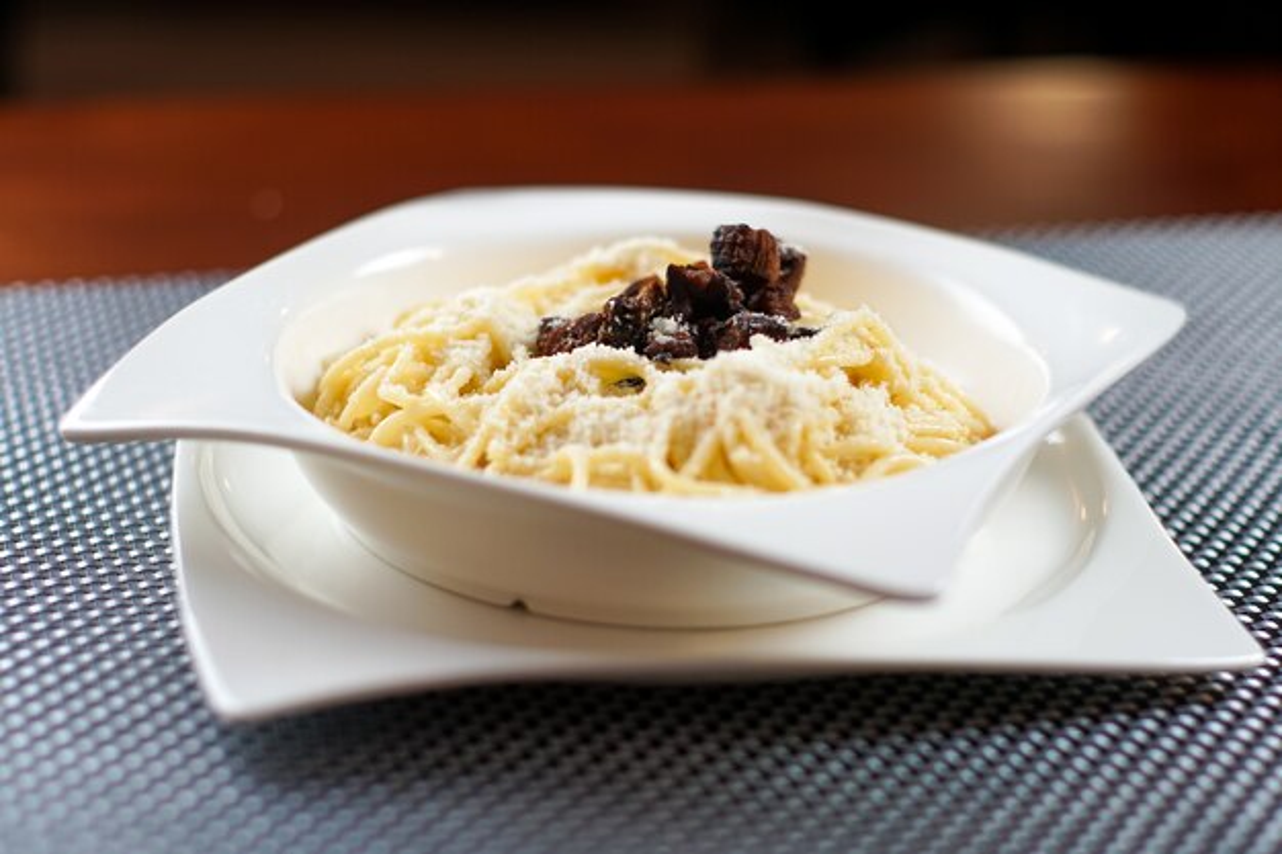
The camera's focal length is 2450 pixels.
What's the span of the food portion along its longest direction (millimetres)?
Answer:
165 mm.
